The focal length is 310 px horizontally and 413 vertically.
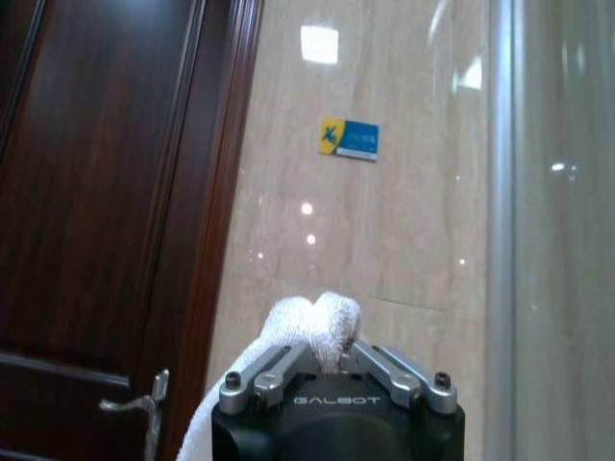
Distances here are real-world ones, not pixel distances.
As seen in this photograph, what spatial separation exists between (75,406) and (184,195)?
422 millimetres

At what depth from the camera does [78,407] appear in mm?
686

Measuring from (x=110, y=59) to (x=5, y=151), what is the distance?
0.306m

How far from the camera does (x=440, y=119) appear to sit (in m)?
0.679

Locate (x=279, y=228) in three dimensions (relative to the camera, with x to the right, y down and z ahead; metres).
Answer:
(-0.069, -0.016, 0.640)

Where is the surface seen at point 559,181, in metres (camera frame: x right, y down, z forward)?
(0.500, -0.088, 0.637)

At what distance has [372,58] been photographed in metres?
0.702

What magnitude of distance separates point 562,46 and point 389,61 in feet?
1.223

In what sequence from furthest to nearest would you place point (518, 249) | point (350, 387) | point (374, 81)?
point (374, 81) > point (518, 249) > point (350, 387)

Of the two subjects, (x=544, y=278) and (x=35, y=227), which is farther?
(x=35, y=227)

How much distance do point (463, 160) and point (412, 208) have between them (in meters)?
0.139

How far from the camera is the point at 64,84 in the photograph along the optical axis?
2.678 feet

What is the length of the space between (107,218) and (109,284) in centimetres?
12.2

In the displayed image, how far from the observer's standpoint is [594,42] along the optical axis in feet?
2.280

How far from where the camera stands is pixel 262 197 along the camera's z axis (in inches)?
25.64

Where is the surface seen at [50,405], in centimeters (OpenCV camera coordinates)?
(-58.2, 27.7, 68.9)

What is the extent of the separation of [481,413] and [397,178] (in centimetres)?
36.9

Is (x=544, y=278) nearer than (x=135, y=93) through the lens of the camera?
Yes

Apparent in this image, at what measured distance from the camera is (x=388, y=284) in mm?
618

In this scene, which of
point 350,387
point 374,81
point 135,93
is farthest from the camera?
point 135,93

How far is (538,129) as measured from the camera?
25.76 inches

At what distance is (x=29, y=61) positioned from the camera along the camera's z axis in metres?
0.807
